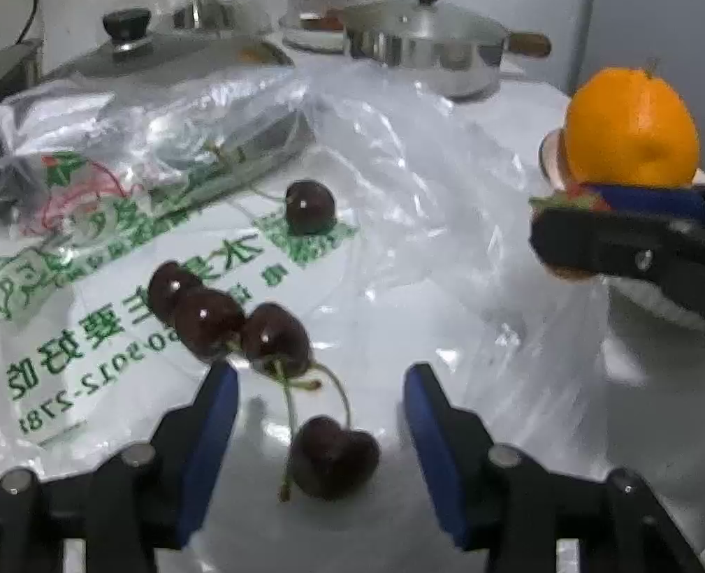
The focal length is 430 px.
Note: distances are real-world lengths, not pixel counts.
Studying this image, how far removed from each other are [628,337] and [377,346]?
0.130 meters

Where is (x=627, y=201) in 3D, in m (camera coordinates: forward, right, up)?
(0.131, 0.100, 0.029)

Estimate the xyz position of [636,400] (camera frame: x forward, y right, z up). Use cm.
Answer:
(16.0, 13.1, -5.3)

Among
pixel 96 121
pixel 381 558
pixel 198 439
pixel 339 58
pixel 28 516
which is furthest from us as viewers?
pixel 339 58

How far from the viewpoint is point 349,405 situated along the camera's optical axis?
15.9 centimetres

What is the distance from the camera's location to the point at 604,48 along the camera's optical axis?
477 mm

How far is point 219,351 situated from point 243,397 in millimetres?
21

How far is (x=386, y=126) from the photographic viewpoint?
0.208m

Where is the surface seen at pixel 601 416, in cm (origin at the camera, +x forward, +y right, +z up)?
(15.5, 10.7, -5.6)

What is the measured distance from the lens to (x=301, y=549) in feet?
0.388

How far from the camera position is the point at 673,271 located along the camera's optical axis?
0.277 feet

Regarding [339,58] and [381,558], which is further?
[339,58]

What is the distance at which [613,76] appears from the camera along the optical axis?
0.199 meters

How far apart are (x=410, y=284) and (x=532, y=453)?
97 mm

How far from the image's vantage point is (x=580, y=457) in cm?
14.2

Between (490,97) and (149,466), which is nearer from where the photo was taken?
(149,466)

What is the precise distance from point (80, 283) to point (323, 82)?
16.7 centimetres

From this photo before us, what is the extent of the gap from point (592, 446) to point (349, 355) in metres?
0.110

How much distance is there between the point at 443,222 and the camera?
0.203 metres

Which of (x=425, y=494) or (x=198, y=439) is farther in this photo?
(x=425, y=494)

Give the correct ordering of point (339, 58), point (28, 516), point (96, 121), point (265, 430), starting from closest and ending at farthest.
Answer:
point (28, 516), point (265, 430), point (96, 121), point (339, 58)

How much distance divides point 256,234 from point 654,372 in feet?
0.721

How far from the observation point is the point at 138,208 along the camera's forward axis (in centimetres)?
21.3
